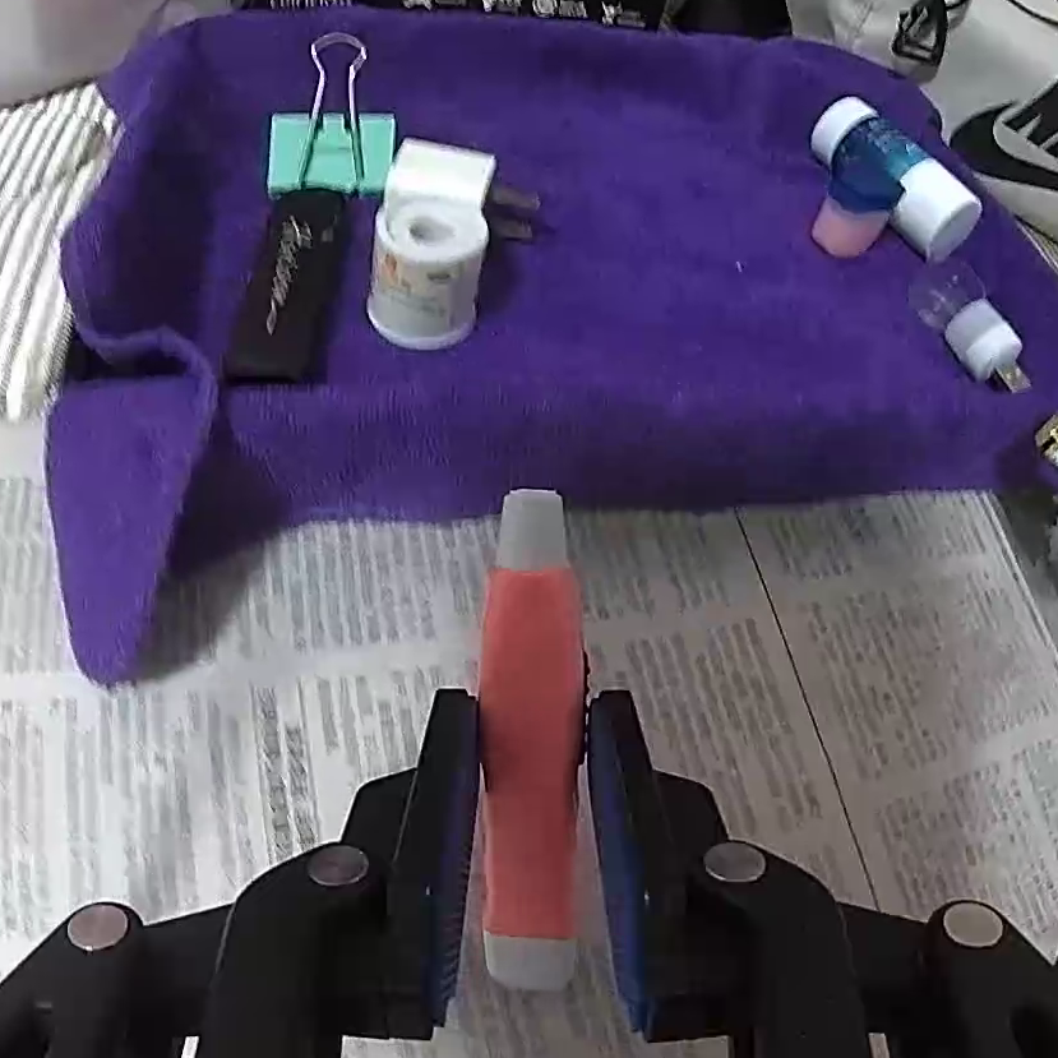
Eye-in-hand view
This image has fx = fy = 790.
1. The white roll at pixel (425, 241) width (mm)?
Roughly 27mm
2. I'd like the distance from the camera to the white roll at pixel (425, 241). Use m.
Roughly 0.194m
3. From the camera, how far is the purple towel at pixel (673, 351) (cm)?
Roughly 22.3cm
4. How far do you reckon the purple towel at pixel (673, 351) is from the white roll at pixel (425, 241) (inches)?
Roughly 3.1in
